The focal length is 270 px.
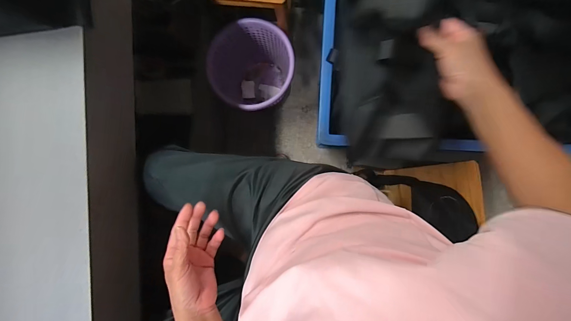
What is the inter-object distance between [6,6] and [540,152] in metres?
0.676

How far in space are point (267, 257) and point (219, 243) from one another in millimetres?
96

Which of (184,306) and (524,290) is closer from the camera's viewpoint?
(524,290)

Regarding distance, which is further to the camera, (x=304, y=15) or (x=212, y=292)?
(x=304, y=15)

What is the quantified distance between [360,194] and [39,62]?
0.518 m

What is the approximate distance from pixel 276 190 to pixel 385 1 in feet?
1.085

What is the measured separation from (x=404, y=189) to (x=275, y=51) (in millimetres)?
657

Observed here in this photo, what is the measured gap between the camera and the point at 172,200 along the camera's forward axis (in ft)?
1.635

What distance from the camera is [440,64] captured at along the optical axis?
15.46 inches

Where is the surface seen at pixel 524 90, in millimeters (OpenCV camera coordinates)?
(499, -146, 573)

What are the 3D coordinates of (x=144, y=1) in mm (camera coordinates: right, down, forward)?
(-390, -442, 761)

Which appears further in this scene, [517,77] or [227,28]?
[227,28]

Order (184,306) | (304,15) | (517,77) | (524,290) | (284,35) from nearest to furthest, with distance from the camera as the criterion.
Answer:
(524,290) < (184,306) < (517,77) < (284,35) < (304,15)

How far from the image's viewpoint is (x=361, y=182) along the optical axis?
0.448 metres

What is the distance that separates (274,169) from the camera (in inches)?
18.90

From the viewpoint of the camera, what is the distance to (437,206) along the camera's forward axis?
2.066 ft

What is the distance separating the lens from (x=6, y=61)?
1.293 ft

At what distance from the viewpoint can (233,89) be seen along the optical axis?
1026mm

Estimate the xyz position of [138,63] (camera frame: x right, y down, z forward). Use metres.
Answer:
(-0.449, -0.297, 0.838)

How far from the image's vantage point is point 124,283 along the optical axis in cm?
48.3

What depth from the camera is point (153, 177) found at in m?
0.495

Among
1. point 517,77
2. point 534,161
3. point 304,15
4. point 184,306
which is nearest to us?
point 534,161

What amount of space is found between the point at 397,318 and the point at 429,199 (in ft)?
1.782
